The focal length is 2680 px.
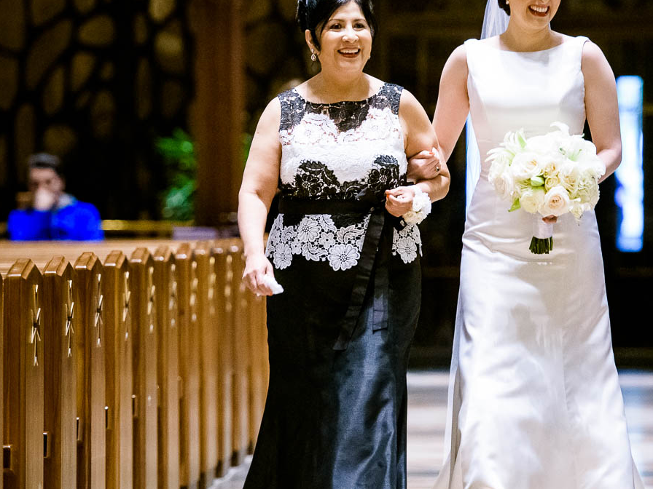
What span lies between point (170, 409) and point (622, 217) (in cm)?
1141

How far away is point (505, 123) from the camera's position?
7707mm

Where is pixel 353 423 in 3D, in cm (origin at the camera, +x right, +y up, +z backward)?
(8, -50, -749)

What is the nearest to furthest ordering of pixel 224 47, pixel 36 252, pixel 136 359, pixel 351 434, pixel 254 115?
pixel 351 434, pixel 136 359, pixel 36 252, pixel 224 47, pixel 254 115

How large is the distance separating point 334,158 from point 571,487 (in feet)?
3.78

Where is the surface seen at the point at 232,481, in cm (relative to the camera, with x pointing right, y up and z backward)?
(-41, -105, -1183)

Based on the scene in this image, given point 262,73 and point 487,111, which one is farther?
point 262,73

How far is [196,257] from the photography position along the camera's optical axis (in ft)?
37.4

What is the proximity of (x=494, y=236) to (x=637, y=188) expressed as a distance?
1359cm

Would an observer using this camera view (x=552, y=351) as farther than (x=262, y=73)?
No

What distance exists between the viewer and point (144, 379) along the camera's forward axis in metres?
9.69

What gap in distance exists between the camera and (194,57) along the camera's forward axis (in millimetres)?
21462

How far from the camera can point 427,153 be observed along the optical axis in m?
7.72

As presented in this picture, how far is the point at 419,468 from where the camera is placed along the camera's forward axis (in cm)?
1211

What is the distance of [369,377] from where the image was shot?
7512 mm

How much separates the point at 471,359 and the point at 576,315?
0.33 meters

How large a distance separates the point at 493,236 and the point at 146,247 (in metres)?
3.09

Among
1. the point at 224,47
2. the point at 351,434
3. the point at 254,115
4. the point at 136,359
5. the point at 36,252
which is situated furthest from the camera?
the point at 254,115

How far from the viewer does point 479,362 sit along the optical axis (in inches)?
304

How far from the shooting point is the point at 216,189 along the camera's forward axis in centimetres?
1682

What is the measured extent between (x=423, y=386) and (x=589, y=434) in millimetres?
11184

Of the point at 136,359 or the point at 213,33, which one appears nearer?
the point at 136,359

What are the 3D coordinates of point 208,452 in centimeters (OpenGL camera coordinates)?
(-51, -89, -1154)
